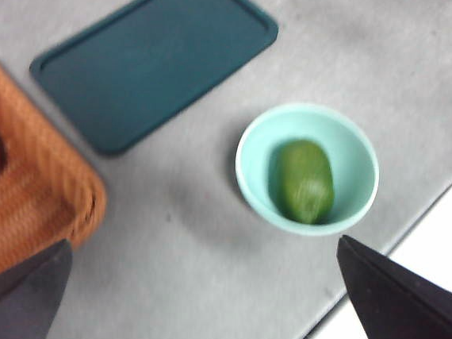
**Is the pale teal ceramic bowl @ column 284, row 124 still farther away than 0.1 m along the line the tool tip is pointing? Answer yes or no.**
Yes

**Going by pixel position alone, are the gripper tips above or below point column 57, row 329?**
In the picture, the gripper tips are above point column 57, row 329.

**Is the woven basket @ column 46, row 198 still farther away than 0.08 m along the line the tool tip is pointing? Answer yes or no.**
Yes

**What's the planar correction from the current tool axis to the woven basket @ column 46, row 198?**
In the gripper's frame, pointing the fingers straight at the woven basket @ column 46, row 198 calls for a shift of 0.154 m left and 0.084 m down.

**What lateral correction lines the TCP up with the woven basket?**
0.154 m left to line up with the woven basket.

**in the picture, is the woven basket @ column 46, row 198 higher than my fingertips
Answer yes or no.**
Yes.

